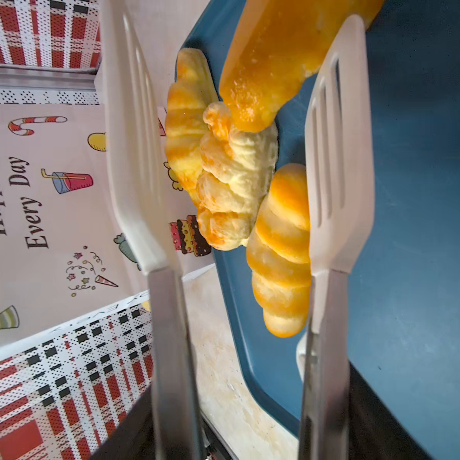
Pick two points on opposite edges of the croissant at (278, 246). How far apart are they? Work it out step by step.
True span ~ 11.9 cm
Endpoints: (276, 171), (281, 337)
Apparent span = sqrt((281 - 276)**2 + (337 - 171)**2) = 166 px
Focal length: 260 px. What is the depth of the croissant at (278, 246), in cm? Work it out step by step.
Depth = focal length * true span / apparent span = 260 * 11.9 / 166 = 18.6 cm
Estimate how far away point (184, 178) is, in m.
0.244
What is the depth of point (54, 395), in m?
0.647
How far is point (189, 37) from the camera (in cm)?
24.2
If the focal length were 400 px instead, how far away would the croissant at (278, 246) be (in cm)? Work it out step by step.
Depth = focal length * true span / apparent span = 400 * 11.9 / 166 = 28.7 cm
